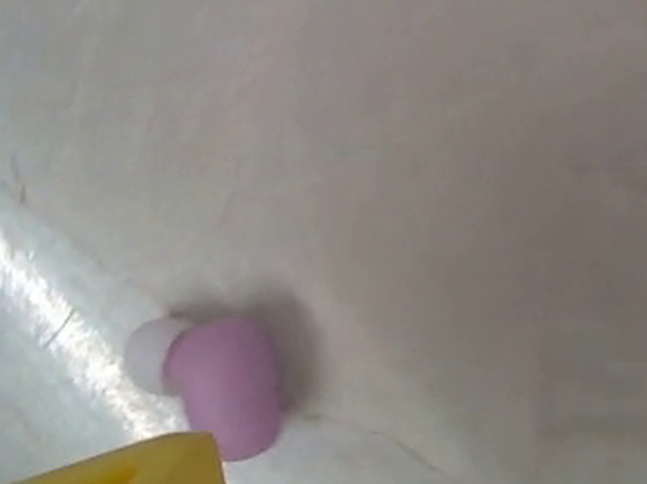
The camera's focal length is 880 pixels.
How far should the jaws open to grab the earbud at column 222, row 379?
0.018 m.

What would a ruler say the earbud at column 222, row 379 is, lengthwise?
0.027 m.

